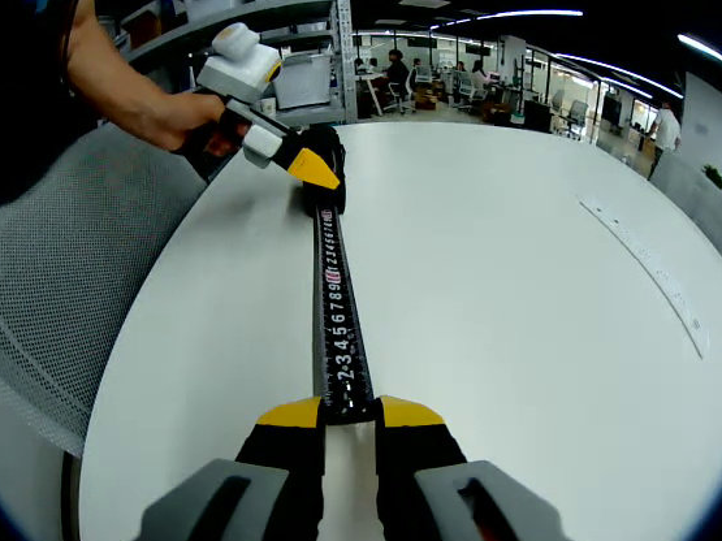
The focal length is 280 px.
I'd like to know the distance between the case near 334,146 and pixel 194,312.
roughly 21.5 centimeters
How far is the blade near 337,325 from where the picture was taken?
roughly 15.3 centimeters
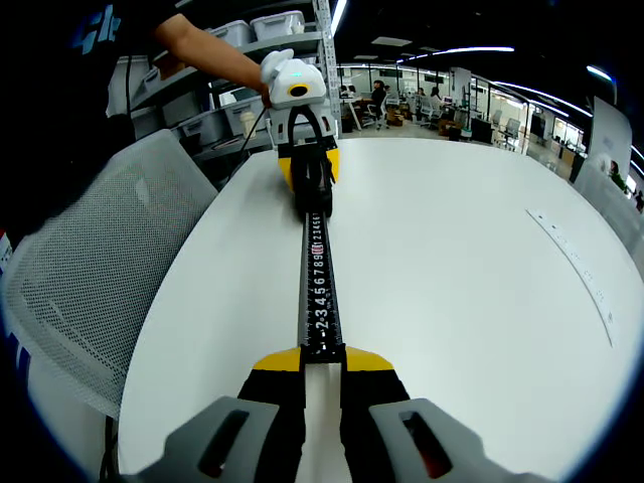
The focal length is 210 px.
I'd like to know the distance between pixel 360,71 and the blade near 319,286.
roughly 638.6 centimeters
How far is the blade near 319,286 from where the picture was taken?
roughly 16.5 centimeters
